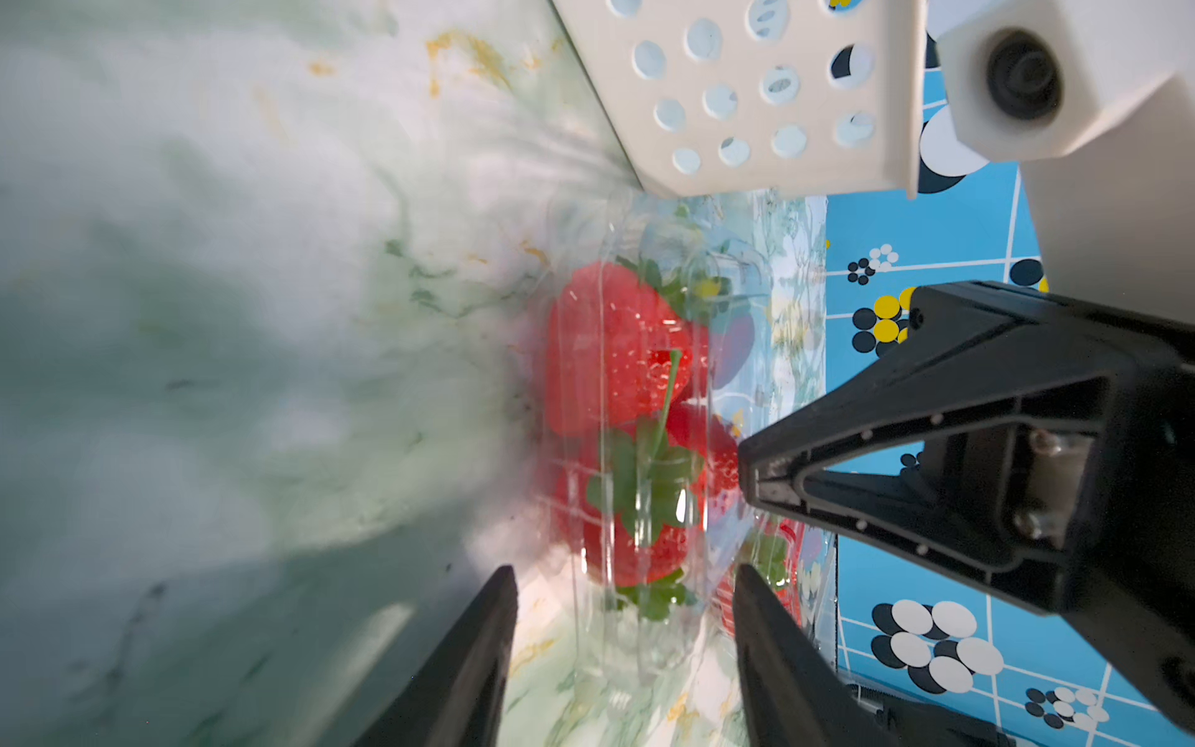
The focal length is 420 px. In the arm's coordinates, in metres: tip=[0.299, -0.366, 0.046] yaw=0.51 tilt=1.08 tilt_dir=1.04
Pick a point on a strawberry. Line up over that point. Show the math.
Strawberry: pixel (616, 330)
Where the gripper would land: (519, 555)
Error right in the image ≈ 0.007 m
Error up in the image ≈ 0.056 m
Image right, in the arm's axes = (cos(yaw), sin(yaw)) = (cos(0.51), sin(0.51)) = (0.873, 0.488)
Image up, in the arm's axes = (-sin(yaw), cos(yaw)) = (-0.488, 0.873)
Move = error right * image right + error up * image up = 0.007 * (0.873, 0.488) + 0.056 * (-0.488, 0.873) = (-0.021, 0.052) m
Goal = tip + move = (0.299, -0.366) + (-0.021, 0.052) = (0.278, -0.314) m
Distance to move = sqrt((-0.021)^2 + 0.052^2) = 0.056 m
Lined up already (within 0.02 m)? 0.056 >= 0.02, so no
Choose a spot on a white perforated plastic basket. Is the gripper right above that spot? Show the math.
White perforated plastic basket: pixel (753, 94)
Where the gripper would land: (519, 555)
Error right in the image ≈ 0.033 m
Error up in the image ≈ 0.114 m
Image right, in the arm's axes = (cos(yaw), sin(yaw)) = (cos(0.51), sin(0.51)) = (0.873, 0.488)
Image up, in the arm's axes = (-sin(yaw), cos(yaw)) = (-0.488, 0.873)
Move = error right * image right + error up * image up = 0.033 * (0.873, 0.488) + 0.114 * (-0.488, 0.873) = (-0.027, 0.116) m
Goal = tip + move = (0.299, -0.366) + (-0.027, 0.116) = (0.272, -0.250) m
Distance to move = sqrt((-0.027)^2 + 0.116^2) = 0.119 m
Lined up (within 0.02 m)? 0.119 >= 0.02, so no
